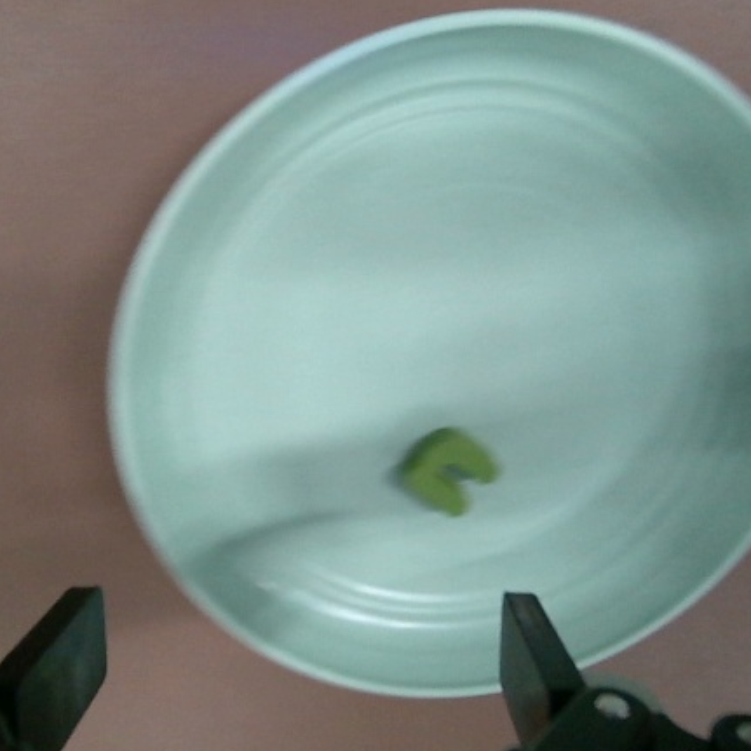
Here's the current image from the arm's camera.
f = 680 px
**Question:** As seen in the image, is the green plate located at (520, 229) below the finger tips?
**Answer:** No.

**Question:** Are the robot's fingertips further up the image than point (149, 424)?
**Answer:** No.

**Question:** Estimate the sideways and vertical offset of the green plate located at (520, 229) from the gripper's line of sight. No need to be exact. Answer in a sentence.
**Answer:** You'd go 6 centimeters right and 9 centimeters up.

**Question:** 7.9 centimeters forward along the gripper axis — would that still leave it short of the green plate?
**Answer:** No.

